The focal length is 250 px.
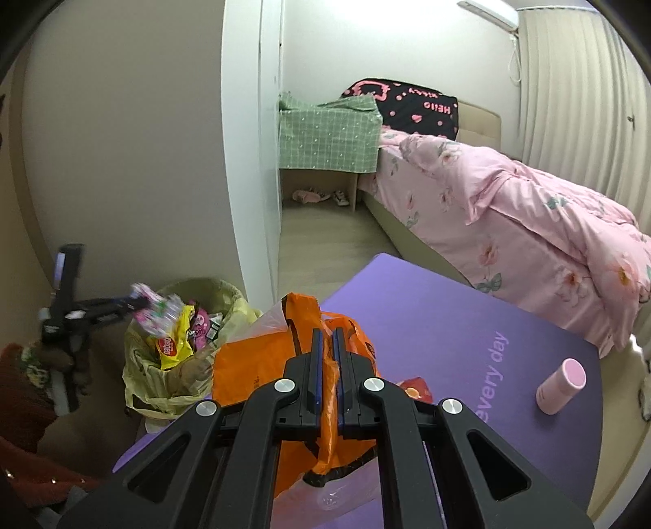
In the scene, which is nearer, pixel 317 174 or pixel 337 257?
pixel 337 257

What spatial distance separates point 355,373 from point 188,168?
1.243 feet

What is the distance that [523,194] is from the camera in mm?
520

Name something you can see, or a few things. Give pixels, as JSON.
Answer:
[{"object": "pink cup", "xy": [562, 387]}]

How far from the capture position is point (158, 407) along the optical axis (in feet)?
0.87

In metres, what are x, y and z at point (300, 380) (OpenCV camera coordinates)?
(-0.009, 0.038, 0.084)

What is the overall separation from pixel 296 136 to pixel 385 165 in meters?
0.64

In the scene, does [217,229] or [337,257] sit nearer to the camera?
[217,229]

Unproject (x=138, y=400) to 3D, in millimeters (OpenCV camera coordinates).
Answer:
(-288, 195, 273)

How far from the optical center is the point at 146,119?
25.5cm

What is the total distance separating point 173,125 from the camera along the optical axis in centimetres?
27.5

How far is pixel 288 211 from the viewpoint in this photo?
197.5 centimetres

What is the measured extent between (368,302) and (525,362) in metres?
0.28

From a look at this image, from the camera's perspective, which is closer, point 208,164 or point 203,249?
point 208,164

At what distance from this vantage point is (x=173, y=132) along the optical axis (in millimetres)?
281

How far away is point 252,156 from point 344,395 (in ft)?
1.99

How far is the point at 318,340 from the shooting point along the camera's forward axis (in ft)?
0.36

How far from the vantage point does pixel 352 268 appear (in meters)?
1.36
